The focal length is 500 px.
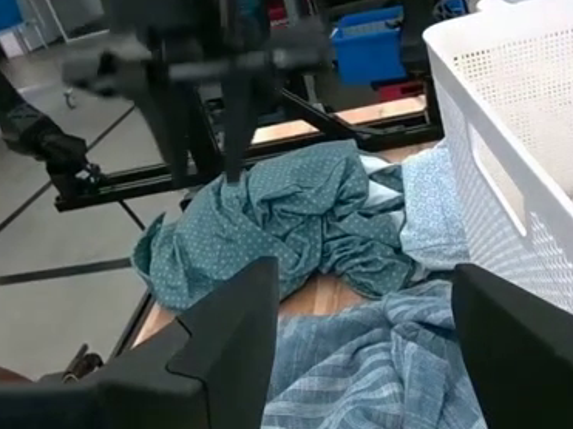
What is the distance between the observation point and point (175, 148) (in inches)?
13.60

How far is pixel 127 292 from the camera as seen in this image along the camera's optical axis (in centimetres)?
194.9

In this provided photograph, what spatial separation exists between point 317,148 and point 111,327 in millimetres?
1431

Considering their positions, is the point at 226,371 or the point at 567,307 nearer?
the point at 226,371

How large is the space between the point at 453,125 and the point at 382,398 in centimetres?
17.2

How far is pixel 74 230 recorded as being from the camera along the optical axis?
253.1cm

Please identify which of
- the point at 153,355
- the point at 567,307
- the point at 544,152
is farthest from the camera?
the point at 544,152

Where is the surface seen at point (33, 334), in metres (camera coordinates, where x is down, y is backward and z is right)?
(0.434, -1.895, -0.917)

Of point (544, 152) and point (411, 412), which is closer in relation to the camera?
point (411, 412)

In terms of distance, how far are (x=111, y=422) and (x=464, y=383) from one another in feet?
0.866

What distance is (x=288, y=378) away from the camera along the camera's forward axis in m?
0.329

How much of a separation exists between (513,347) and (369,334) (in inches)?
11.23

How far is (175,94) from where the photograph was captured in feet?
1.136

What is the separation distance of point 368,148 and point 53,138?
1.569ft

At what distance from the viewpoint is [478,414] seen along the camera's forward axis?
0.245 metres

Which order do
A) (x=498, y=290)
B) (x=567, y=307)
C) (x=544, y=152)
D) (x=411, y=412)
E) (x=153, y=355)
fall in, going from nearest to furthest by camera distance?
1. (x=153, y=355)
2. (x=498, y=290)
3. (x=567, y=307)
4. (x=411, y=412)
5. (x=544, y=152)

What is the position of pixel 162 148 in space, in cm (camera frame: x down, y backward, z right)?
(-4.5, -34.6, -8.3)

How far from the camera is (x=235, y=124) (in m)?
0.330

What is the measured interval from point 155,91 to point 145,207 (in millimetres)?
1931

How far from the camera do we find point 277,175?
0.537 meters

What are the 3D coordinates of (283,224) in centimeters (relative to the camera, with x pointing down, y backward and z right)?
(1.0, -50.5, -0.2)

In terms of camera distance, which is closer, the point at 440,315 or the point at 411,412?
the point at 411,412

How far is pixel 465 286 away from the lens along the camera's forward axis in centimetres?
9.7
